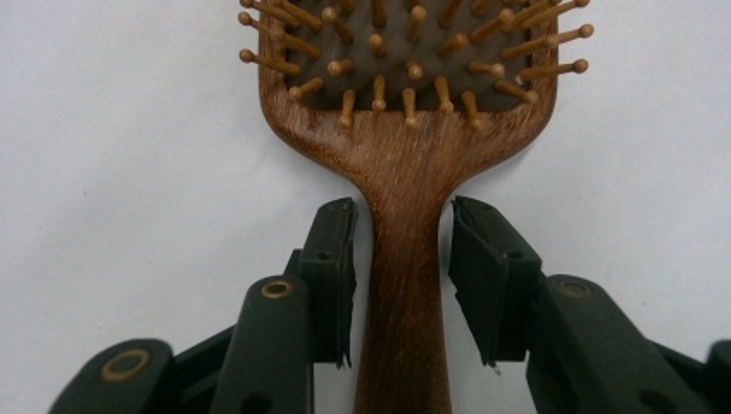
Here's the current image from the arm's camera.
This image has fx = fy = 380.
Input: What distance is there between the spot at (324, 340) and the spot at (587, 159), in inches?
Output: approx 3.7in
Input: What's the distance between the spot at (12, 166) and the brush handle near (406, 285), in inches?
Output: Straight line: 5.0in.
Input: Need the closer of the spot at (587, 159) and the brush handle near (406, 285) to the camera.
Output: The brush handle near (406, 285) is the nearer one.
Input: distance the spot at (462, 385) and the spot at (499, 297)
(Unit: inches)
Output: Around 2.1in.
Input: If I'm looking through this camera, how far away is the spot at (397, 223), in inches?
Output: Roughly 3.3in.
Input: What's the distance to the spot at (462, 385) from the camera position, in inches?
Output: 4.2in.
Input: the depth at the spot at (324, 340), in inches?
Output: Around 2.8in.
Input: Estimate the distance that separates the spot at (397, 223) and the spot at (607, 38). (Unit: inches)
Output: roughly 3.7in
